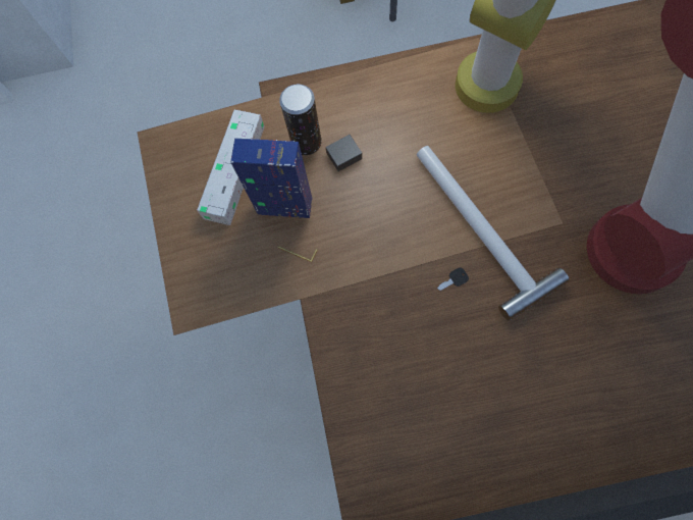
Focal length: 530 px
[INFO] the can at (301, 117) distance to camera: 0.806 meters.
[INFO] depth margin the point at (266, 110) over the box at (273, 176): 0.206 meters.
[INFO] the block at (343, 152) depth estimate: 0.894 meters.
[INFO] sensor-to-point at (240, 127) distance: 0.898 meters.
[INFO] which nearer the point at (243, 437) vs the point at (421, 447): The point at (421, 447).
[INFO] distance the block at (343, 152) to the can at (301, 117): 0.115 meters.
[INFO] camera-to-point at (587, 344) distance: 0.804 meters.
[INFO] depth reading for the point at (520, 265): 0.820 meters.
